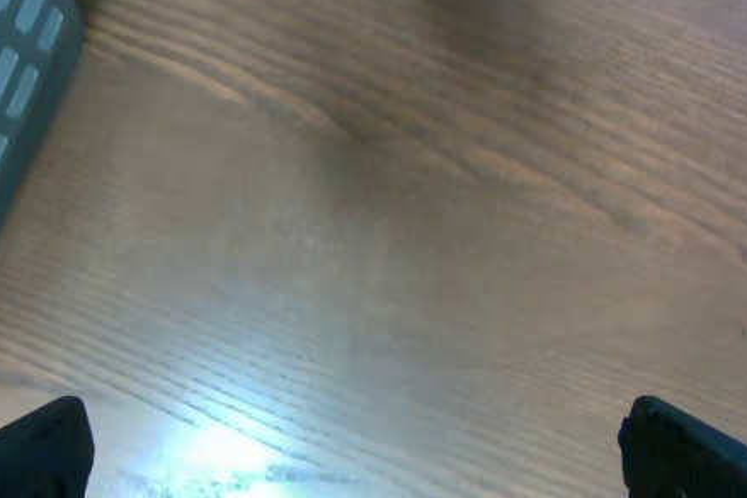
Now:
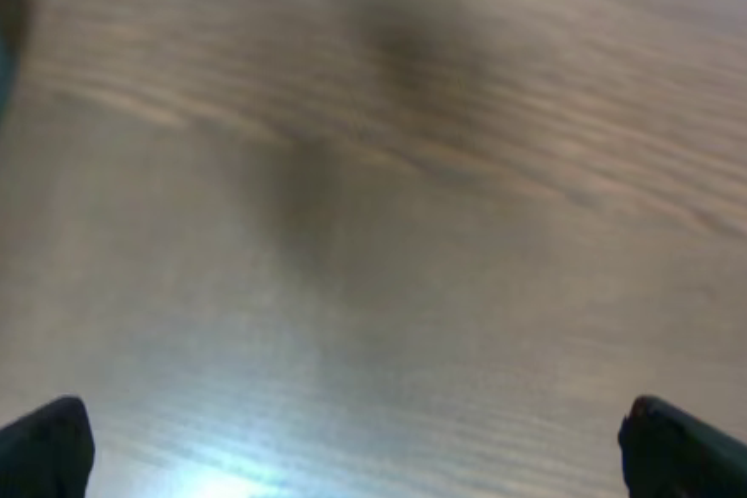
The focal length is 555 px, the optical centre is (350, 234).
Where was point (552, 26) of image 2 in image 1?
[624, 41]
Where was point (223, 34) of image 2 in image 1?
[292, 15]
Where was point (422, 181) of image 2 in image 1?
[471, 185]
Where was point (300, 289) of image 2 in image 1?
[339, 278]
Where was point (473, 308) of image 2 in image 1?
[504, 316]
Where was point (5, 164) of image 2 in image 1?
[72, 122]
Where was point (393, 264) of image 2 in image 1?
[432, 264]
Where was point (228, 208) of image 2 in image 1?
[279, 190]
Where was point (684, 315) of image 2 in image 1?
[711, 349]
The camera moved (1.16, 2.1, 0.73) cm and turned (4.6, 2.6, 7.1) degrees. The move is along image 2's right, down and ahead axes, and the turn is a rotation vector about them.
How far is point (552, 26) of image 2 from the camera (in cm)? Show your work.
In image 1: (624, 41)
Lens distortion: small
Corrected for the turn = (624, 41) rotated by (-4.6, -2.6, -7.1) degrees = (565, 64)
Parallax in y = 64 - 26 = 38 px
Pixels from centre = 64 - 234 = -170 px
Depth = (focal length * move down - pixels from centre * move ahead) / parallax = (555 * 2.1 - (-170) * 0.73) / 38 = (1165.5 - (-124.1)) / 38 = 1289.6 / 38 = 33.9 cm
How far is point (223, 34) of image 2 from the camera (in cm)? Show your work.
In image 1: (292, 15)
Lens distortion: small
Corrected for the turn = (292, 15) rotated by (-4.6, -2.6, -7.1) degrees = (245, 74)
Parallax in y = 74 - 34 = 40 px
Pixels from centre = 74 - 234 = -160 px
Depth = (focal length * move down - pixels from centre * move ahead) / parallax = (555 * 2.1 - (-160) * 0.73) / 40 = (1165.5 - (-116.8)) / 40 = 1282.3 / 40 = 32.1 cm
